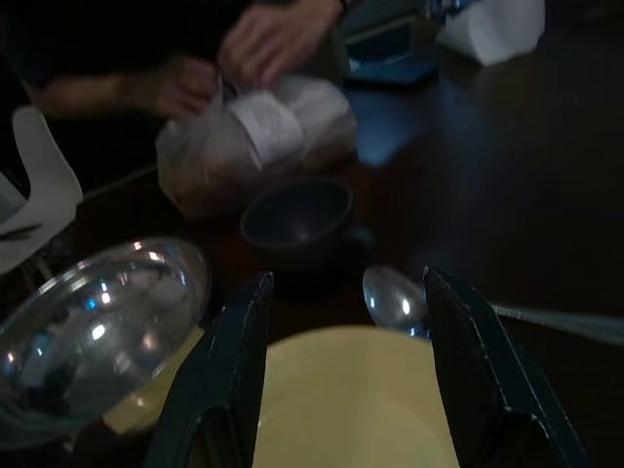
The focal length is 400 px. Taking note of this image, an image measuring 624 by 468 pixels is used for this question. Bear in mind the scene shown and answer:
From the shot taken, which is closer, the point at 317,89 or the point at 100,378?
the point at 100,378

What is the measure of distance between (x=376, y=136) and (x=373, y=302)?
29.0cm

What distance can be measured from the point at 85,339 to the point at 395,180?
314 millimetres

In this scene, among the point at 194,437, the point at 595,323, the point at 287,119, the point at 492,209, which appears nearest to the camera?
the point at 194,437

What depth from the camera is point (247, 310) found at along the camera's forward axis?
0.287 ft

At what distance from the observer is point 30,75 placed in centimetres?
53.2

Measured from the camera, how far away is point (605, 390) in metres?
0.210

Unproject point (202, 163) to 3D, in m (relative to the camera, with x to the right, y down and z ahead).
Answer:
(-0.119, -0.074, 0.421)

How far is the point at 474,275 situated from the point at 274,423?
0.174 metres

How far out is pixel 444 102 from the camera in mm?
529

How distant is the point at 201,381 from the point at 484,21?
0.674 m

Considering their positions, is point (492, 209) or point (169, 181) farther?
point (169, 181)

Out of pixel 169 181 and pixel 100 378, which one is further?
pixel 169 181

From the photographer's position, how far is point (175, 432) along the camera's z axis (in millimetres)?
61

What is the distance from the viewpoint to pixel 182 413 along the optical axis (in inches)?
2.53

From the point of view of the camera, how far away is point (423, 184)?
0.399 metres

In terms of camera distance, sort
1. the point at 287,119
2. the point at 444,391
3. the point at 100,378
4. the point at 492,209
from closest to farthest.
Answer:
1. the point at 444,391
2. the point at 100,378
3. the point at 492,209
4. the point at 287,119

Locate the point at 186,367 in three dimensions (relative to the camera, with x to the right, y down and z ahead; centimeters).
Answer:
(-2.4, 2.5, 7.4)

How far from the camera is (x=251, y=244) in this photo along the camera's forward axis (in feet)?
0.983

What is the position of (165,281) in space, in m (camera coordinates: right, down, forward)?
(-0.116, 0.037, 0.307)

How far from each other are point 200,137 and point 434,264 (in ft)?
0.906

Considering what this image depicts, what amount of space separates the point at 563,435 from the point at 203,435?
0.184ft

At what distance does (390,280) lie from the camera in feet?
0.932
